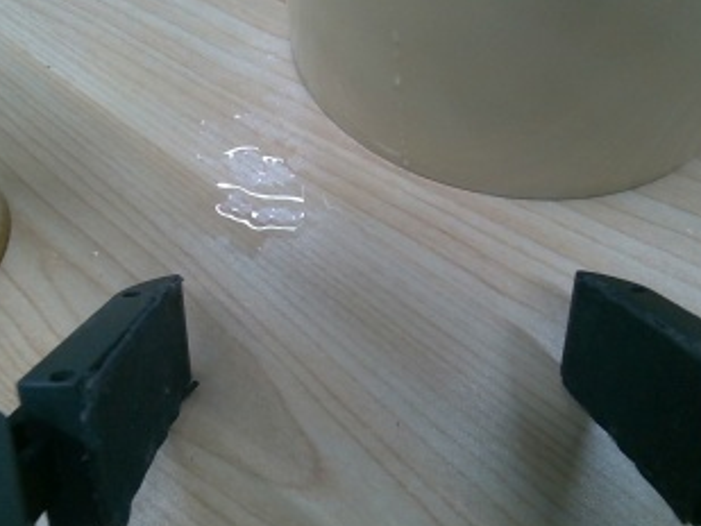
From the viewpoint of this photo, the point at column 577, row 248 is 5 inches away.
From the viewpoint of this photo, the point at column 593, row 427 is 4 inches away.
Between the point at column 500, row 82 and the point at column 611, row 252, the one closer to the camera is the point at column 500, row 82.
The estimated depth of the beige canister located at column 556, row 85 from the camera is 4 inches.
